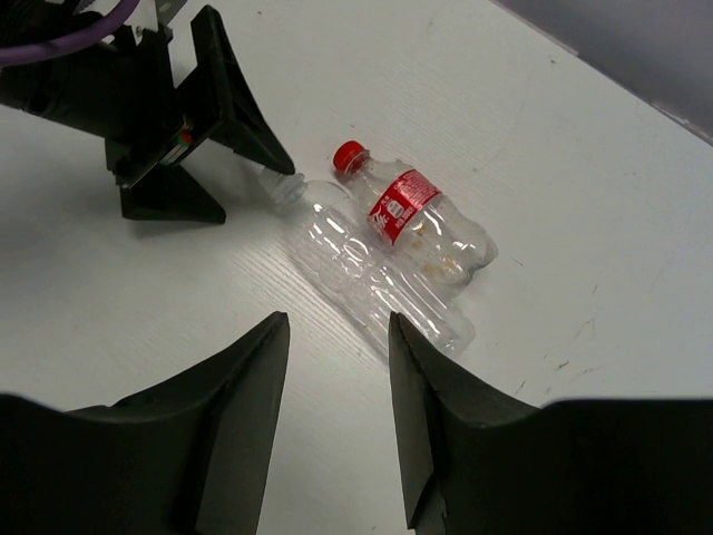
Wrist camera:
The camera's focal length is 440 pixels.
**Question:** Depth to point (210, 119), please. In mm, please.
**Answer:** 263 millimeters.

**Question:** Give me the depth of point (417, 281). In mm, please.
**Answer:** 384 millimeters.

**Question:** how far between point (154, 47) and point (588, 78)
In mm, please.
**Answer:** 411 millimeters.

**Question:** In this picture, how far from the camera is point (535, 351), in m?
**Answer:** 0.38 meters.

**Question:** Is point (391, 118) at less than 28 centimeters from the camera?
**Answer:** No.

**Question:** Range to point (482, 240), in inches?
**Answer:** 13 inches.

